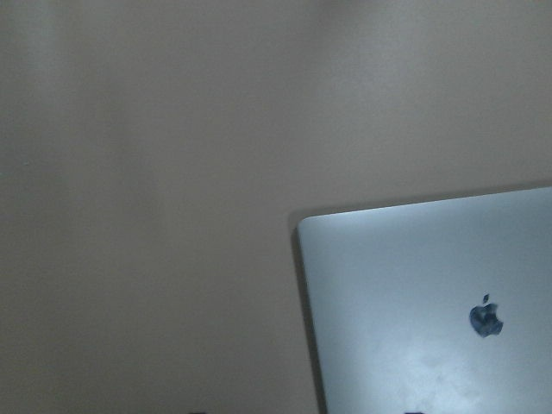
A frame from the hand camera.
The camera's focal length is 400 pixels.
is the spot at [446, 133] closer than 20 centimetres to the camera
No

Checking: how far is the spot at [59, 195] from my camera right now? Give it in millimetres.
About 347 millimetres from the camera.

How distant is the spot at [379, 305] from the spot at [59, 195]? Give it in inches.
Best guess: 11.6 inches.

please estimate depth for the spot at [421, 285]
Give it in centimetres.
Its depth is about 36.0 centimetres.

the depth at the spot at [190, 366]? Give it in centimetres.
About 34.3 centimetres.

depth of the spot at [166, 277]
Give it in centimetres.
Estimated at 34.8 centimetres.

